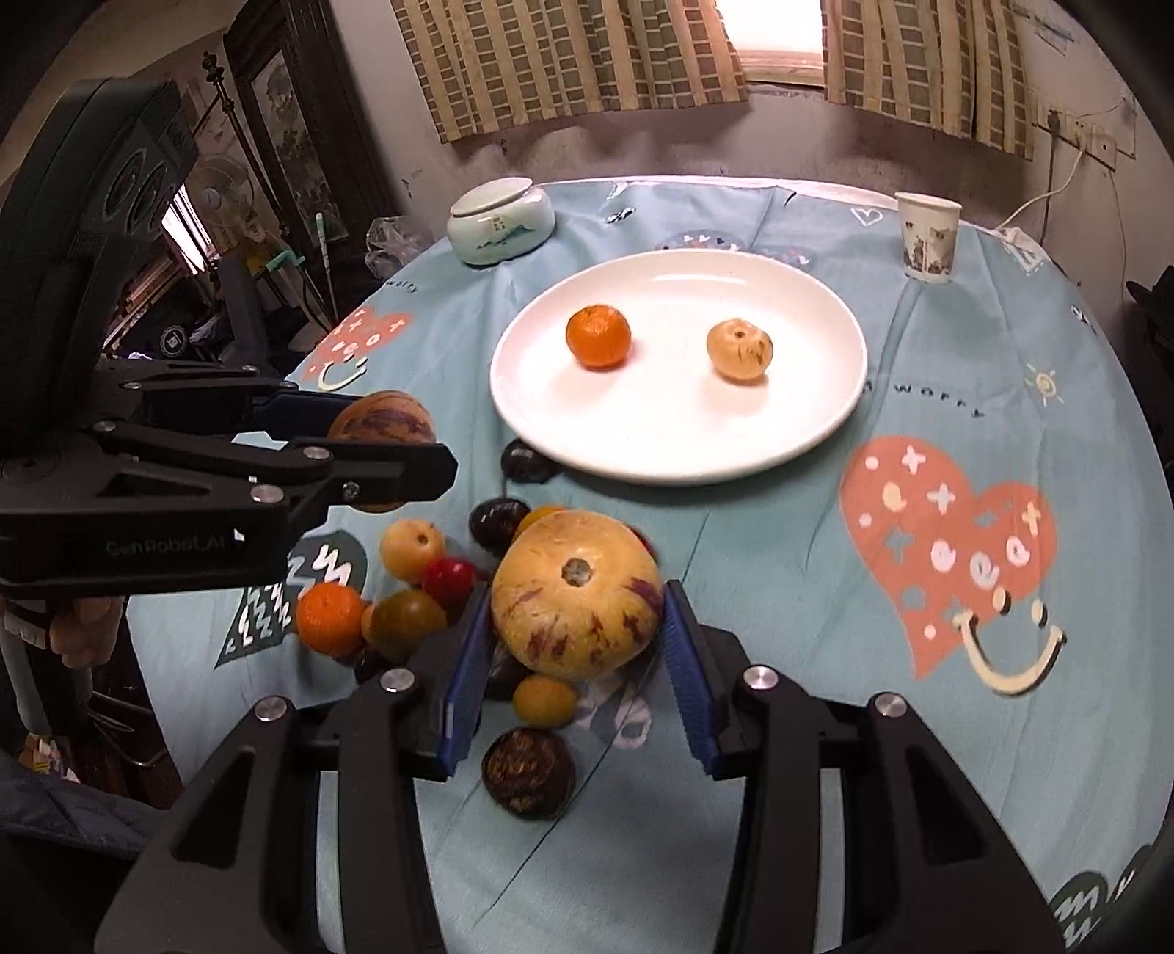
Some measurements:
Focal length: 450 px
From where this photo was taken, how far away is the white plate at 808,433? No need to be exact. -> 21 centimetres.
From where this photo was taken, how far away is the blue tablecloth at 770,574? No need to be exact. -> 20 centimetres.
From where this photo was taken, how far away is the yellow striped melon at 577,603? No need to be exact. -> 10 centimetres.
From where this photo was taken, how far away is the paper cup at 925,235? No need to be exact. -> 28 centimetres.
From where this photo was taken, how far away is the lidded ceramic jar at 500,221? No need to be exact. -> 45 centimetres.
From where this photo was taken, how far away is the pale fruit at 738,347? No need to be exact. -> 26 centimetres.
